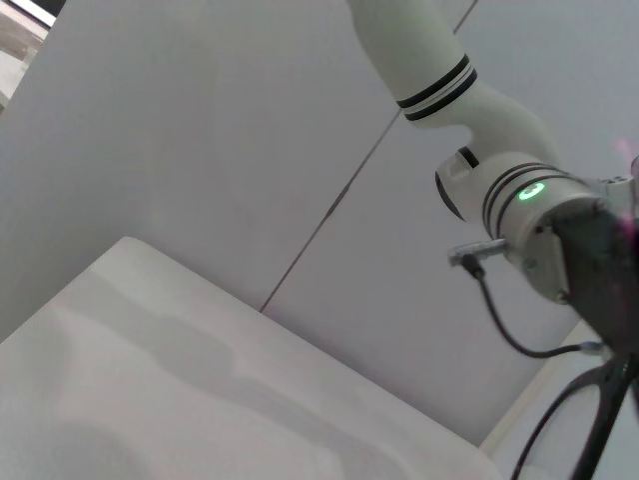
The distance from the surface at column 344, row 239 to the surface at column 252, row 360 is two hundred nineteen millimetres.
The camera sees the surface at column 295, row 255 at a depth of seven hundred seventy-seven millimetres.
The camera is separated from the surface at column 280, row 332 by seven hundred sixty-nine millimetres.
The surface at column 252, row 360 lies at roughly six hundred thirty-two millimetres from the camera.
The Euclidean distance from the surface at column 129, row 291 to the surface at column 295, row 255 measures two hundred forty-one millimetres.
Of the two, the surface at column 47, row 352 and the surface at column 344, row 239, the one nearest the camera is the surface at column 47, row 352.
Measured in 3D, the distance from the surface at column 497, row 123 to the surface at column 280, row 332 is four hundred thirteen millimetres.
The depth of the surface at column 497, row 123 is four hundred sixty-five millimetres.
